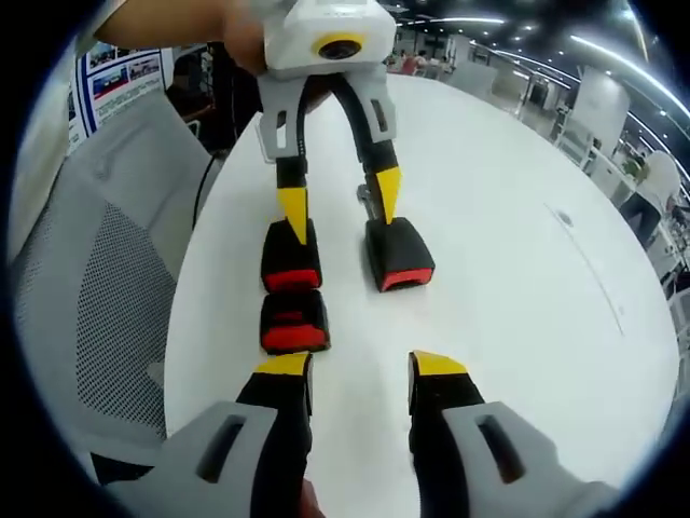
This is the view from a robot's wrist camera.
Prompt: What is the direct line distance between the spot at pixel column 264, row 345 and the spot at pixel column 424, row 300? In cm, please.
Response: 14.2 centimeters

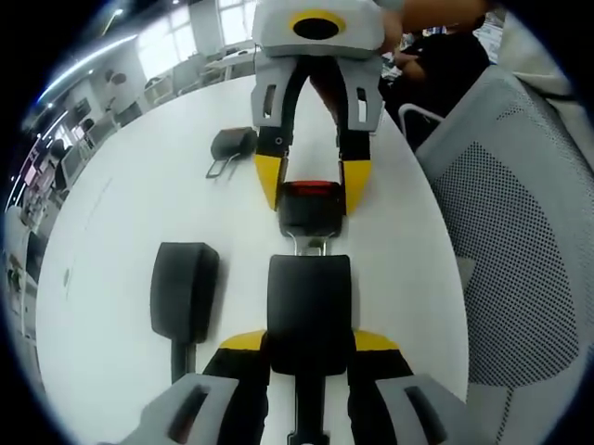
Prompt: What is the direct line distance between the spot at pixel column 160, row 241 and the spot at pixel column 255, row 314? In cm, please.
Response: 13.0 centimeters

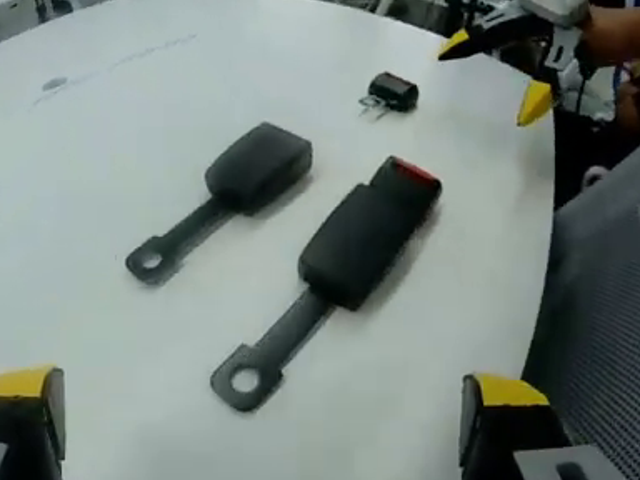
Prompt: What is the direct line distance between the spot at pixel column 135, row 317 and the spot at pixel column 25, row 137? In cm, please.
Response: 25.8 centimeters

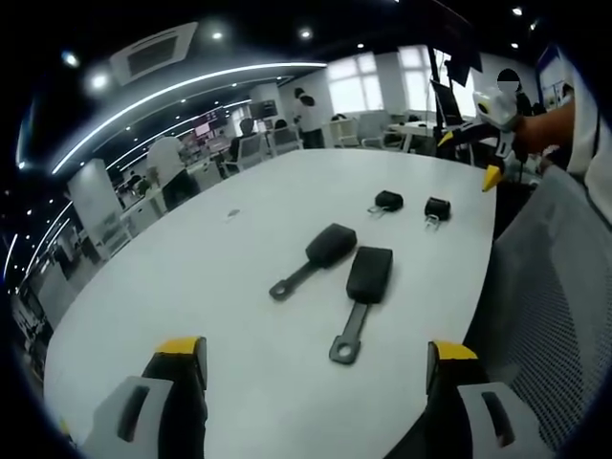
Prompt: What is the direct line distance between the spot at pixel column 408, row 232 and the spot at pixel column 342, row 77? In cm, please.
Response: 515.9 centimeters

